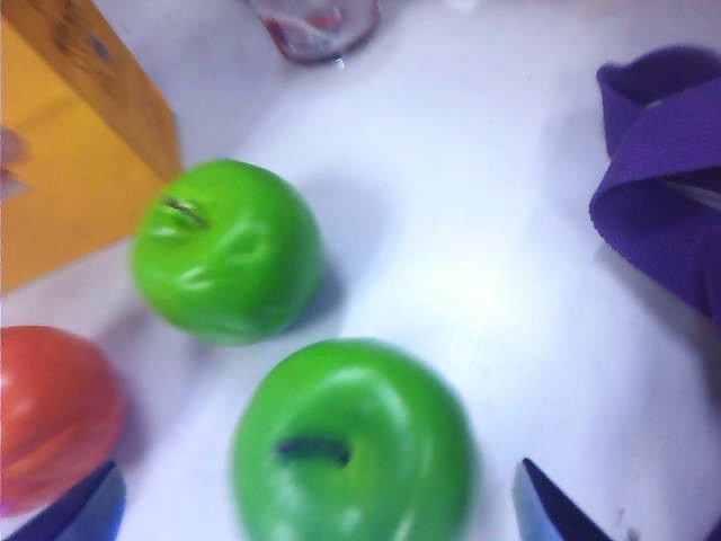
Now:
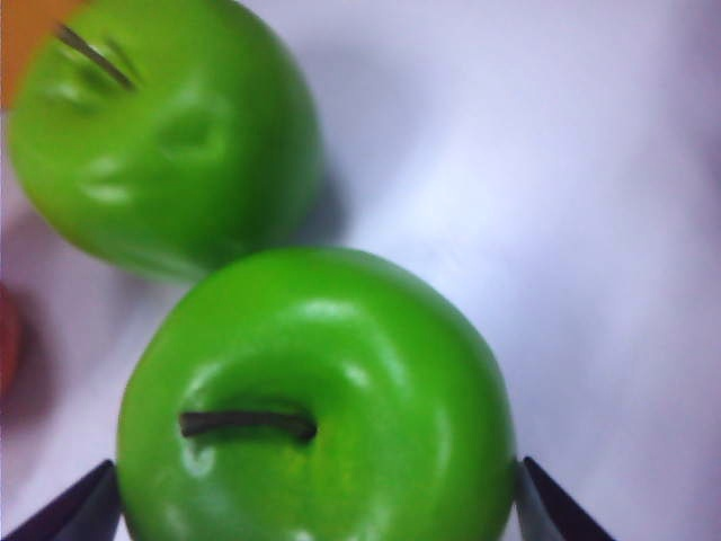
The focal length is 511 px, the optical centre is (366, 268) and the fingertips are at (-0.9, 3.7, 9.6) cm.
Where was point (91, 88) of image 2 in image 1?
[183, 228]
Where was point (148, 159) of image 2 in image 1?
[221, 263]
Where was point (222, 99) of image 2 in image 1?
[261, 224]
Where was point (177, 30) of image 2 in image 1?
[231, 190]
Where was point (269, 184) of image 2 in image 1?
[293, 269]
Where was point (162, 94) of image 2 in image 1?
[226, 225]
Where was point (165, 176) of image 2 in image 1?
[231, 271]
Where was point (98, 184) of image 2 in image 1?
[191, 281]
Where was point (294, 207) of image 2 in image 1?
[309, 283]
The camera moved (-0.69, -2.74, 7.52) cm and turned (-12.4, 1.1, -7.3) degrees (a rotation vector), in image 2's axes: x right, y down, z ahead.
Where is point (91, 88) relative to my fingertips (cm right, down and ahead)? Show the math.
Same point in image 1: (183, 228)
Lens distortion: small
Without the rotation = (183, 228) rotated by (12.4, -1.1, 7.3) degrees = (177, 87)
Disparity in x = 177 - 91 = 86 px
Pixels from centre = 177 - 366 = -189 px
Depth = (focal length * move right - pixels from centre * move ahead) / disparity = (511 * (-0.69) - (-189) * 7.52) / 86 = (-352.59 - (-1421.28)) / 86 = 1068.69 / 86 = 12.4 cm
Right of the camera = (x - centre x) * depth / focal length = (91 - 366) * 12.4 / 511 = -6.7 cm
Down from the camera = (y - centre y) * depth / focal length = (88 - 268) * 12.4 / 511 = -4.4 cm
From the fingertips = (right, down, depth) - fingertips = (-6.7, -4.4, 12.4) - (-0.9, 3.7, 9.6) = (-5.8, -8.1, 2.8) cm
Between the fingers? no
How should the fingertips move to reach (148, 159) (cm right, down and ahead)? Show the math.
Same point in image 1: (221, 263)
Lens distortion: small
Without the rotation = (221, 263) rotated by (12.4, -1.1, 7.3) degrees = (215, 130)
Disparity in x = 215 - 148 = 67 px
Pixels from centre = 215 - 366 = -151 px
Depth = (focal length * move right - pixels from centre * move ahead) / disparity = (511 * (-0.69) - (-151) * 7.52) / 67 = (-352.59 - (-1135.52)) / 67 = 782.93 / 67 = 11.7 cm
Right of the camera = (x - centre x) * depth / focal length = (148 - 366) * 11.7 / 511 = -5.0 cm
Down from the camera = (y - centre y) * depth / focal length = (159 - 268) * 11.7 / 511 = -2.5 cm
From the fingertips = (right, down, depth) - fingertips = (-5.0, -2.5, 11.7) - (-0.9, 3.7, 9.6) = (-4.1, -6.2, 2.1) cm
Between the fingers? no
